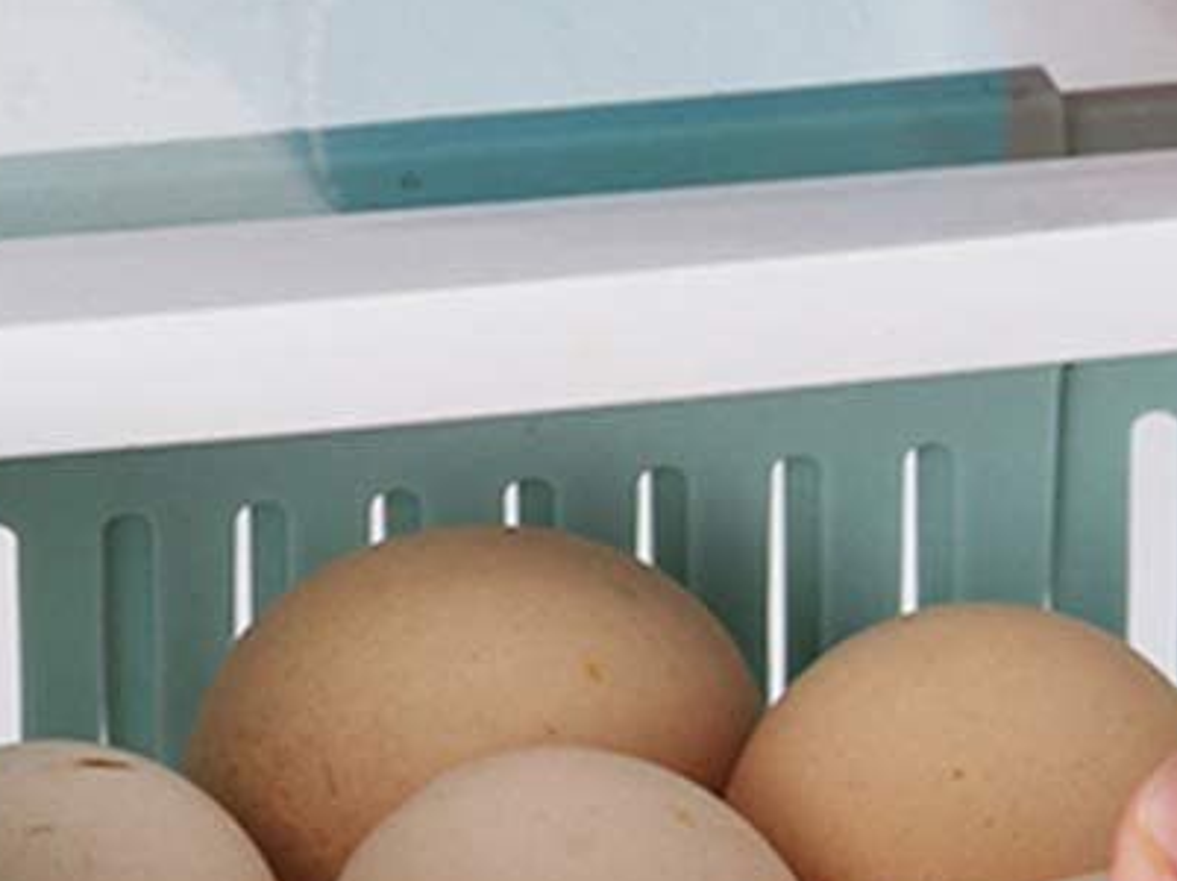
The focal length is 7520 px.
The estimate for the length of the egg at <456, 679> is 55 mm.
